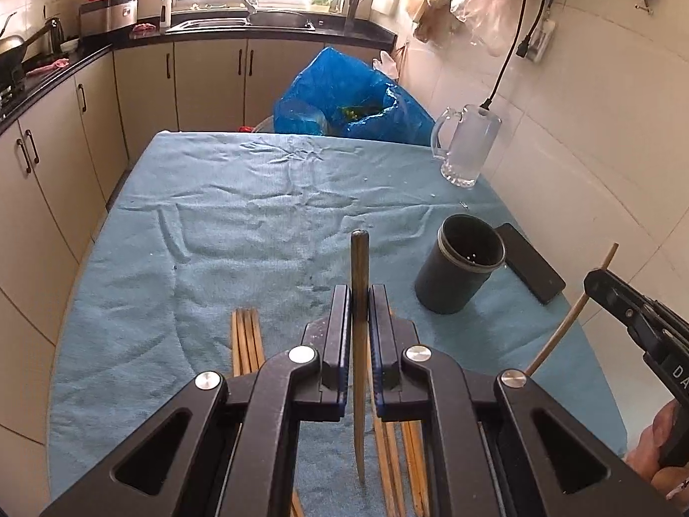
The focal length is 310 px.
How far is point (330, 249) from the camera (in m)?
0.399
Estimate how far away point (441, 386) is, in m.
0.065
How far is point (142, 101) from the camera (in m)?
1.202
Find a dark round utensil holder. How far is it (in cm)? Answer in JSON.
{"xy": [462, 264], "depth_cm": 29.7}
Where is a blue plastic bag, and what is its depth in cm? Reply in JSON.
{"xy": [353, 100], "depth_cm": 86.6}
